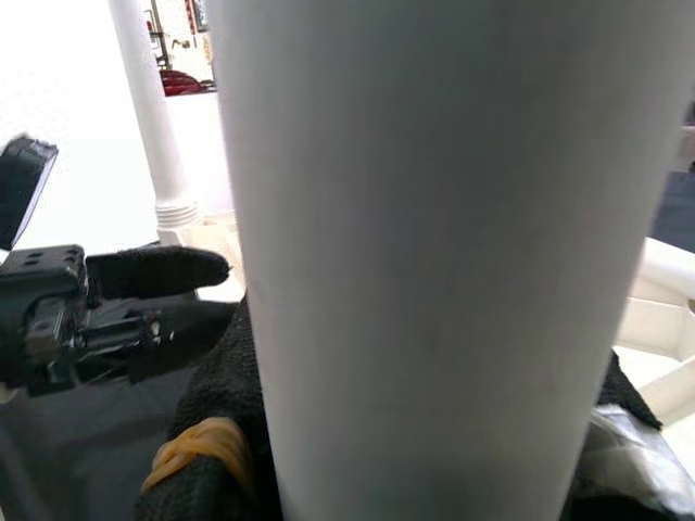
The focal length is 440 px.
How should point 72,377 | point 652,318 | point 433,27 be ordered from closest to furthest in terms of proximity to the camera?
point 433,27 < point 72,377 < point 652,318

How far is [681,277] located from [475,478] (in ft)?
0.980

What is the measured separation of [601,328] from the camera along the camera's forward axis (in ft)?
0.181

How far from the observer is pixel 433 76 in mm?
42

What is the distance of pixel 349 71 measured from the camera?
1.70 inches

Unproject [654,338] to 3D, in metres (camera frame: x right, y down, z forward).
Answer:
(0.197, 0.051, 0.278)

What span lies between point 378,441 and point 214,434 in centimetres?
2.3

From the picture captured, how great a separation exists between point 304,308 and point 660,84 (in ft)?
0.148

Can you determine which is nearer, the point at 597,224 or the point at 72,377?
the point at 597,224

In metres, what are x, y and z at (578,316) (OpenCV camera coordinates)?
(0.028, 0.007, 0.052)

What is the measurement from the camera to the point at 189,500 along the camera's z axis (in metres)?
0.057

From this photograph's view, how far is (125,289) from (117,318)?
0.058 metres

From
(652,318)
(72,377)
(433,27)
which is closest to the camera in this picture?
(433,27)

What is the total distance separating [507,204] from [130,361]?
0.190 metres

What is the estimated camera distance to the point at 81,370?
0.188 metres

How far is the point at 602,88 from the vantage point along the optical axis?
0.043 metres

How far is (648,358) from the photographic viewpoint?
271 mm

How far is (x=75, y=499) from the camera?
220mm

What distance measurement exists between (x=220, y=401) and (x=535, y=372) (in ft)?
0.141

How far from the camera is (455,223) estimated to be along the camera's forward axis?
0.046 m

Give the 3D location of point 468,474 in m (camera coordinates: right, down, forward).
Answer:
(0.017, 0.030, 0.061)

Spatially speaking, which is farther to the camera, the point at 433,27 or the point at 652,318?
the point at 652,318
